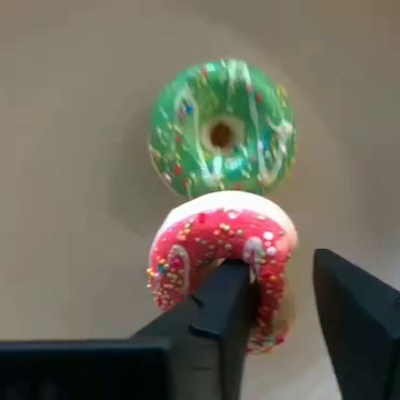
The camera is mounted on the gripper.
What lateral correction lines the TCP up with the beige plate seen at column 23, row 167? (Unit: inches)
Roughly 3.5 inches left for the beige plate seen at column 23, row 167.

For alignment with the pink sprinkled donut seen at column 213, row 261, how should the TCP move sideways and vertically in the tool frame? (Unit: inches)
0.8 inches left and 0.3 inches up.

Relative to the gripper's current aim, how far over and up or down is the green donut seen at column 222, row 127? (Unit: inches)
Move the gripper 0.8 inches left and 1.5 inches up.

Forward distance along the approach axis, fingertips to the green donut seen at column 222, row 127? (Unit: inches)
Around 0.8 inches to go.

